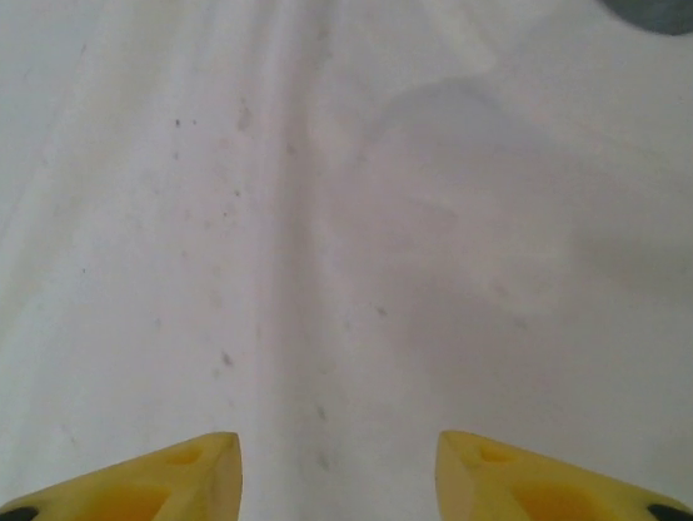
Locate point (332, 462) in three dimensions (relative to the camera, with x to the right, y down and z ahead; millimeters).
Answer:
(-5, 67, 160)

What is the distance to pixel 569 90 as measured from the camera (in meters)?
0.136

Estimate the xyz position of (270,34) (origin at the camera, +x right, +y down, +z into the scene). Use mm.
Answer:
(-26, -77, 167)

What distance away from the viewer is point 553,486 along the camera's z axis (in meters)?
0.070

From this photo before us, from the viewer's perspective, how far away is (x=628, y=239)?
0.430ft

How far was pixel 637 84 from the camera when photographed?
0.428 ft

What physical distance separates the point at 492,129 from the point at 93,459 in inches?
7.73

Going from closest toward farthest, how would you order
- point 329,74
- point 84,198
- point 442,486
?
point 442,486 → point 329,74 → point 84,198

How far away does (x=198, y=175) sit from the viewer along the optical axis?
17.7 centimetres

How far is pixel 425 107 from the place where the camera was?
0.489 feet

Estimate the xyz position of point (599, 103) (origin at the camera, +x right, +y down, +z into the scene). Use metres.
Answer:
(0.068, -0.042, 0.133)

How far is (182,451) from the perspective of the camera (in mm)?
80

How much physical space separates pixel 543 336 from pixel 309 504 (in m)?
0.094

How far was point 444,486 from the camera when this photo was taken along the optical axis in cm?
8.8

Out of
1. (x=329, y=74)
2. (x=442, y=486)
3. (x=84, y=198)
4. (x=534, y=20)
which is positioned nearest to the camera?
(x=442, y=486)

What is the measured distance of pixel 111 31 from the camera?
191mm

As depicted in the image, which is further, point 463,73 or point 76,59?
point 76,59

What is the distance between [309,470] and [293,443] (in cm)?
1.0

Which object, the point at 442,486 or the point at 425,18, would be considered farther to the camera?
the point at 425,18

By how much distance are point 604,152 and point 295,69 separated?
0.098m

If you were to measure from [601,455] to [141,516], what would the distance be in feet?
0.389

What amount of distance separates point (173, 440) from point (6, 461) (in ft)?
0.314

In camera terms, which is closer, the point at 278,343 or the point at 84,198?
the point at 278,343
